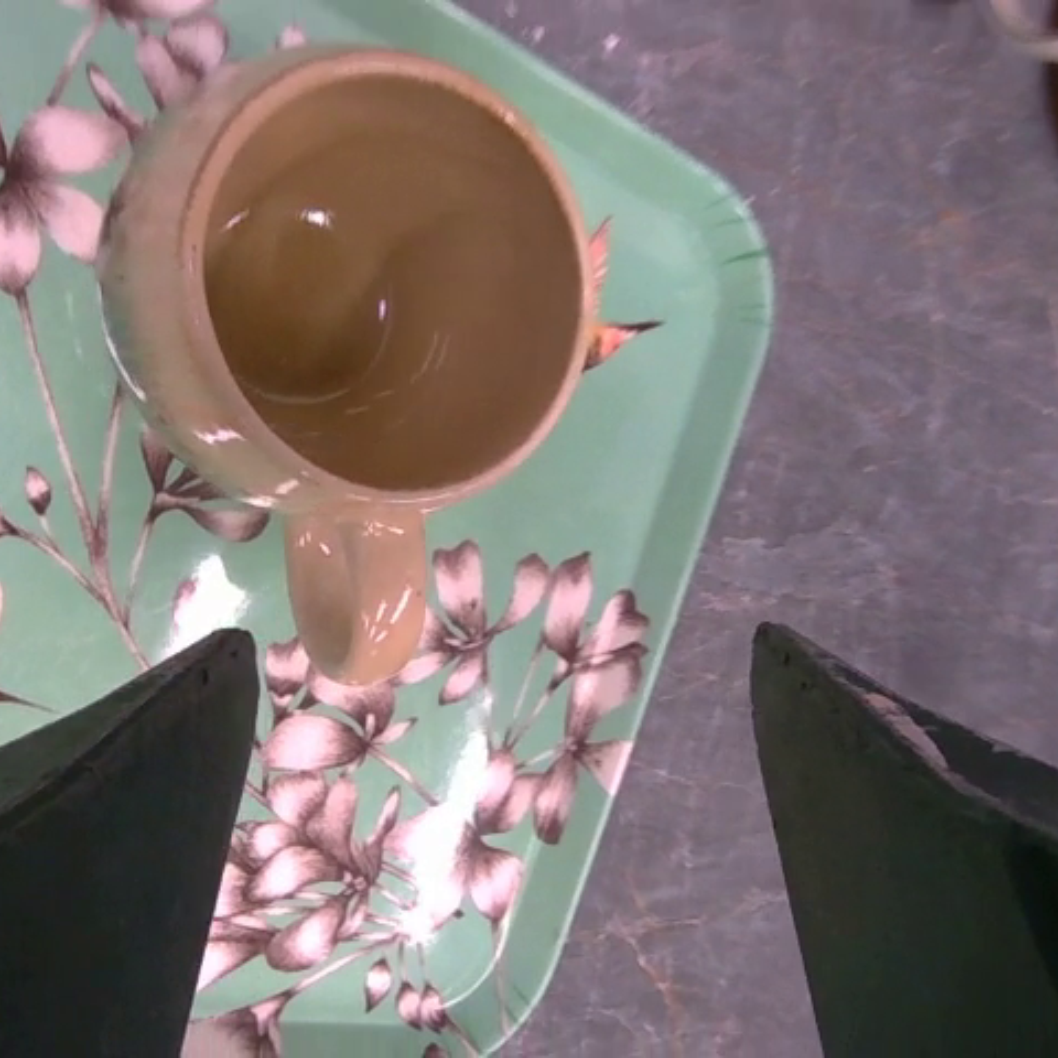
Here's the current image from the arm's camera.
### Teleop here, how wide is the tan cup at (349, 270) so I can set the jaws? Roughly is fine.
The tan cup at (349, 270): about 9 cm.

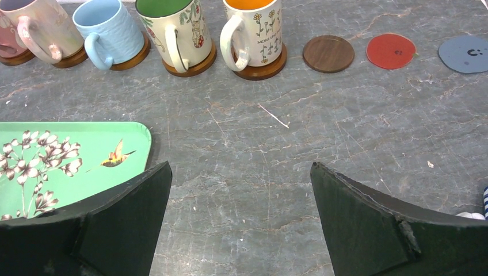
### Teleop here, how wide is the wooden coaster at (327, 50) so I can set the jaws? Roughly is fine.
The wooden coaster at (327, 50): about 9 cm.

